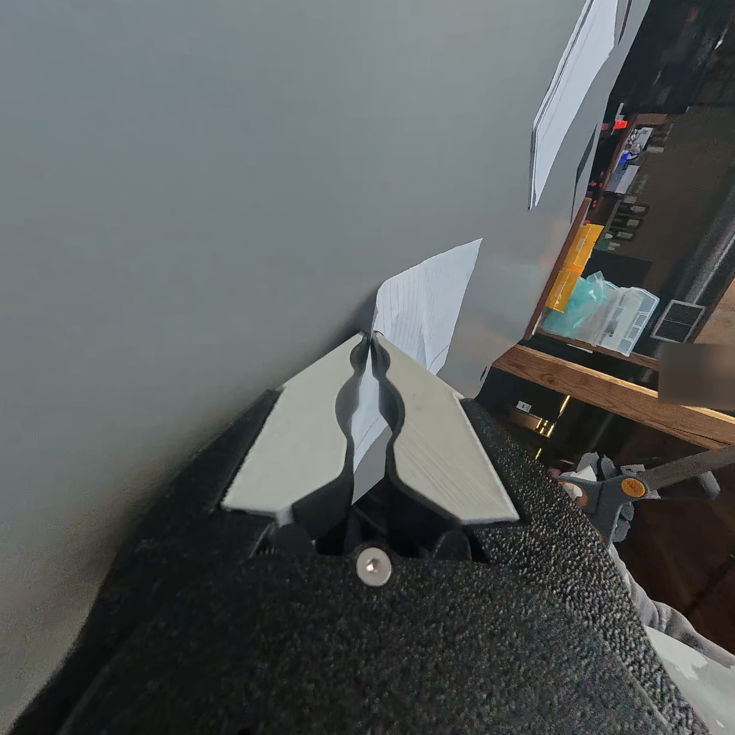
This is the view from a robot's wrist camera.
> Depth reading at the grey table seen at (199, 199)?
A. 9.8 cm
B. 6.9 cm
C. 4.8 cm
D. 14.0 cm
B.
> How far would I have to move to get from the grey table seen at (199, 199) to the surface at (379, 351) in a straight line?
A. 11.6 cm
B. 7.3 cm
B.
> From where the camera is, is the surface at (324, 628) the more distant one compared to the surface at (70, 450)?
A. No
B. Yes
A.
> Compare the depth of the surface at (72, 456) and the surface at (379, 351). Which is farther?
A. the surface at (379, 351)
B. the surface at (72, 456)
A.
> I need to know which is nearer the camera, the surface at (113, 484) or the surface at (356, 422).
A. the surface at (356, 422)
B. the surface at (113, 484)
B.
> Depth of the surface at (397, 442) from the viewer?
A. 15.2 cm
B. 8.0 cm
B.
